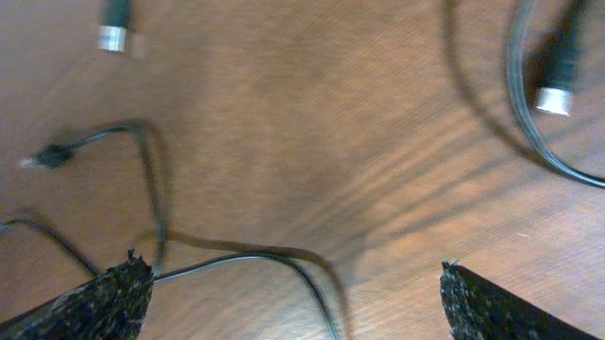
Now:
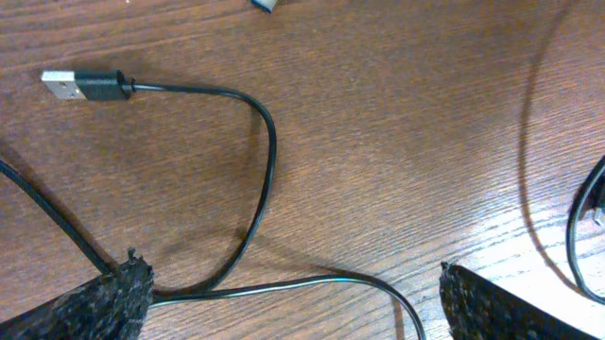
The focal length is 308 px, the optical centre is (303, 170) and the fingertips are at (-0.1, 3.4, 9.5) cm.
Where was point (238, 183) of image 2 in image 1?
[146, 195]
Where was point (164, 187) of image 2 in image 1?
[109, 212]
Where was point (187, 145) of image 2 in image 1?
[112, 178]
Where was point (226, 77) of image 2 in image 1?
[115, 117]
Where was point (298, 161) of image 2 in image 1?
[180, 163]
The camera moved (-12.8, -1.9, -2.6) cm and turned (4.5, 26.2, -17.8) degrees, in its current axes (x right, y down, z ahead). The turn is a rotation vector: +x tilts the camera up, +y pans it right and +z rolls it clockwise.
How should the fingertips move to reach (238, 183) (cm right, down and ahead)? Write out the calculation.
In image 1: (146, 195)
Lens distortion: small
With the camera's turn undone = (146, 195) rotated by (-4.5, -26.2, 17.8) degrees = (-113, 135)
Shift in x = -113 - 238 = -351 px
Pixels from centre = -113 - 303 = -416 px
Depth = (focal length * move right - pixels from centre * move ahead) / shift = (308 * (-12.8) - (-416) * (-2.6)) / (-351) = (-3942.4 - 1081.6) / (-351) = -5024 / (-351) = 14.3 cm
Right of the camera = (x - centre x) * depth / focal length = (238 - 303) * 14.3 / 308 = -3.0 cm
Down from the camera = (y - centre y) * depth / focal length = (183 - 170) * 14.3 / 308 = 0.6 cm
From the fingertips = (right, down, depth) - fingertips = (-3.0, 0.6, 14.3) - (-0.1, 3.4, 9.5) = (-2.9, -2.8, 4.8) cm
If I closed now, would that point be between the fingertips? no
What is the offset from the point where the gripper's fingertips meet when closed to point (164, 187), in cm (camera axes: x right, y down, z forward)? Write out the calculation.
In image 1: (109, 212)
Lens distortion: small
With the camera's turn undone = (109, 212) rotated by (-4.5, -26.2, 17.8) degrees = (-212, 139)
Shift in x = -212 - 164 = -376 px
Pixels from centre = -212 - 303 = -515 px
Depth = (focal length * move right - pixels from centre * move ahead) / shift = (308 * (-12.8) - (-515) * (-2.6)) / (-376) = (-3942.4 - 1339) / (-376) = -5281.4 / (-376) = 14.0 cm
Right of the camera = (x - centre x) * depth / focal length = (164 - 303) * 14.0 / 308 = -6.3 cm
Down from the camera = (y - centre y) * depth / focal length = (187 - 170) * 14.0 / 308 = 0.8 cm
From the fingertips = (right, down, depth) - fingertips = (-6.3, 0.8, 14.0) - (-0.1, 3.4, 9.5) = (-6.2, -2.6, 4.5) cm
If I closed now, would that point be between the fingertips? no
